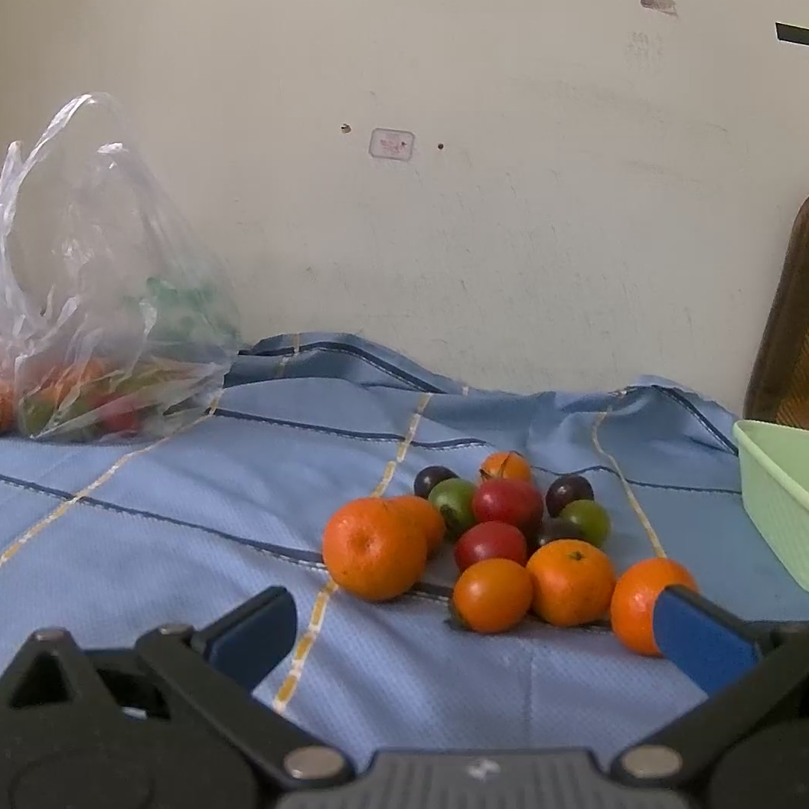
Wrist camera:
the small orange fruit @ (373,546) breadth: 1.6 inches
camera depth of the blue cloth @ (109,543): 8.5 inches
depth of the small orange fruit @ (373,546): 8.2 inches
